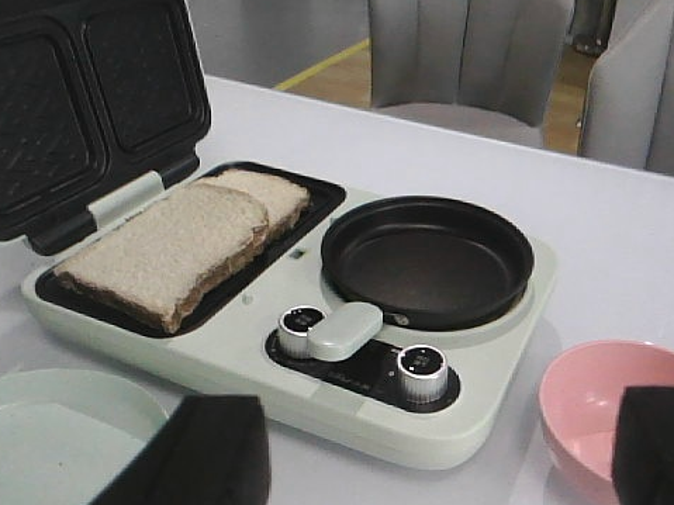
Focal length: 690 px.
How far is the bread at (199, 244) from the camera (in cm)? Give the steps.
Real span ≈ 13.4 cm
Edge pixels: (106, 304), (262, 204)
Span in pixels = √((262 - 106)² + (304 - 204)²) = 185 px
Distance from the camera = focal length × real span / span in pixels = 690 × 13.4 / 185 = 50.0 cm
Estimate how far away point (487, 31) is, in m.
1.731
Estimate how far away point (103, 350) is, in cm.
48.3
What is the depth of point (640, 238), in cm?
72.3
